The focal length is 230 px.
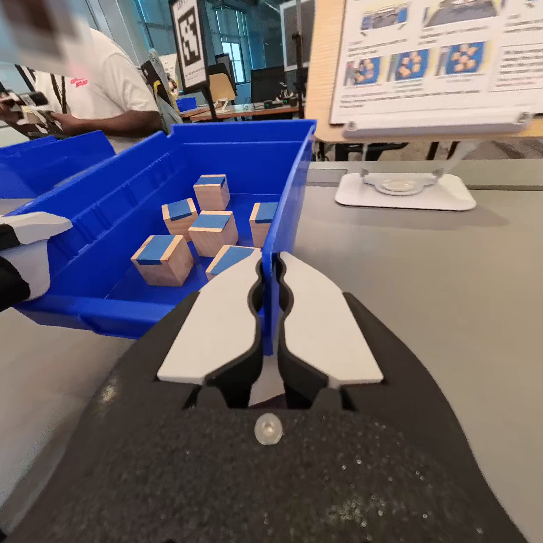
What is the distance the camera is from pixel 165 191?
1.043ft

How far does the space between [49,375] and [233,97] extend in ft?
9.255

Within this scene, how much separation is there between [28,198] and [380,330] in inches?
34.22

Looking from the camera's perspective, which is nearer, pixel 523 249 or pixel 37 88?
pixel 523 249

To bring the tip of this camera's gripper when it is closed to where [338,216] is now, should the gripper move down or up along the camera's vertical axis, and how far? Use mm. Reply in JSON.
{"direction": "up", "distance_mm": 87}

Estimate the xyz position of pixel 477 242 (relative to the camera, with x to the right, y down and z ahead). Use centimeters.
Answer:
(27.8, -3.9, 30.8)

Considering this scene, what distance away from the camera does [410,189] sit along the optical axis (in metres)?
0.430

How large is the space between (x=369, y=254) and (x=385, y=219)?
4.23 inches

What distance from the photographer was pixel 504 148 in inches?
98.16

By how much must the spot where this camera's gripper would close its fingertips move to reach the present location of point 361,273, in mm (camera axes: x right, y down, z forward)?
(115, 13, 144)

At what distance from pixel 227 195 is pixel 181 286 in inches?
6.74

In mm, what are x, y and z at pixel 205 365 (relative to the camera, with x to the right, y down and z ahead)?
(-19, 27, 66)

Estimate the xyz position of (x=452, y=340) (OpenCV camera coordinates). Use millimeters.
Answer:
(166, 63, 209)

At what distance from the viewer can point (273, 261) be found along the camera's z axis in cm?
13.3

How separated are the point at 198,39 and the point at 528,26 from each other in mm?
1051

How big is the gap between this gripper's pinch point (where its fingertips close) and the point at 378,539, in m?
0.121

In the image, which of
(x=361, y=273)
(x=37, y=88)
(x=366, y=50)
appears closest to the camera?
(x=361, y=273)

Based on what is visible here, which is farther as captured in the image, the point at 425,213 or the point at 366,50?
the point at 425,213

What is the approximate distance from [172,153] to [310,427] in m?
0.375

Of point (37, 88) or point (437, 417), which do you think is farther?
point (37, 88)

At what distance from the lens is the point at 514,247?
293 millimetres

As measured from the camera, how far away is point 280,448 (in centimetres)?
4.6

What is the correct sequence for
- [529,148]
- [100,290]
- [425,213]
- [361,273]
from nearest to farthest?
[100,290]
[361,273]
[425,213]
[529,148]

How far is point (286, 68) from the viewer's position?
5.015 ft

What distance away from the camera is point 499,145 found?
8.543 ft

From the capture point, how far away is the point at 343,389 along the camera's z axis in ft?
0.201

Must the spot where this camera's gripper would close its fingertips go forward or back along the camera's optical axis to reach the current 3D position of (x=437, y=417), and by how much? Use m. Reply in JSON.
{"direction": "back", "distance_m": 0.088}
